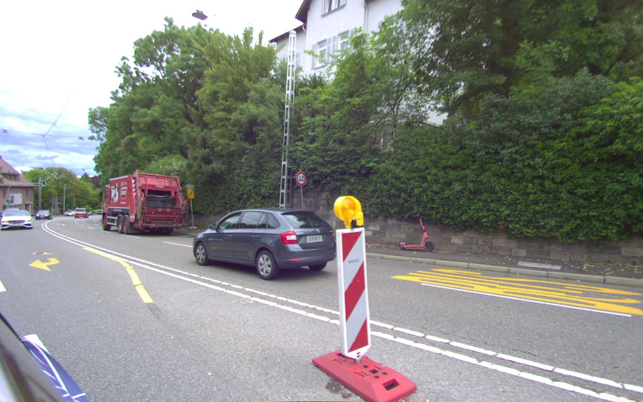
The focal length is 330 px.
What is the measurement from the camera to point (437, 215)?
10.6 m

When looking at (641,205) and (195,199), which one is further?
(195,199)

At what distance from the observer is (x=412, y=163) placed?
11.0m

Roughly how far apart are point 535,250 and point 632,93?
163 inches

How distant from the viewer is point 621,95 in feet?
24.4

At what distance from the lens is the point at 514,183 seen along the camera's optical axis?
9010mm

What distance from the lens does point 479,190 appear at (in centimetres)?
977

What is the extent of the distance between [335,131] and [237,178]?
728 cm

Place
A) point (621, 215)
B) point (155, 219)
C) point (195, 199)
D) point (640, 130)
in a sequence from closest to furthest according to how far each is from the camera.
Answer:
point (640, 130), point (621, 215), point (155, 219), point (195, 199)

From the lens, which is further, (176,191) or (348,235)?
(176,191)

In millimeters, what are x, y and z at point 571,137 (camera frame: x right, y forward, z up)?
(6203, 8129, 1479)

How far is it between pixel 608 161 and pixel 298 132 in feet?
36.3

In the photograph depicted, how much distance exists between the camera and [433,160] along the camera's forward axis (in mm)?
10453

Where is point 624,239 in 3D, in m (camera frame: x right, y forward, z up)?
(7.38, 8.00, -0.92)

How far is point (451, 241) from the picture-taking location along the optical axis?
1064 cm

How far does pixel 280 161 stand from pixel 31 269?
10.1m

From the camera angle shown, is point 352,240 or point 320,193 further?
point 320,193

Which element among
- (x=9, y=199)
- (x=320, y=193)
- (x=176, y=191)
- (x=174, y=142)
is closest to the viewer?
(x=320, y=193)

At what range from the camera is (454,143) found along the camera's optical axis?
10.2 meters

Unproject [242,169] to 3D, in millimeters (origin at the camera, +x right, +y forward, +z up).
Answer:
(-3931, 17853, 1597)

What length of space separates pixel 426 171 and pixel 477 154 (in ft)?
5.07

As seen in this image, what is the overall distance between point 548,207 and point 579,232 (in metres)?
0.92

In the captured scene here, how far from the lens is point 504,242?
31.7ft
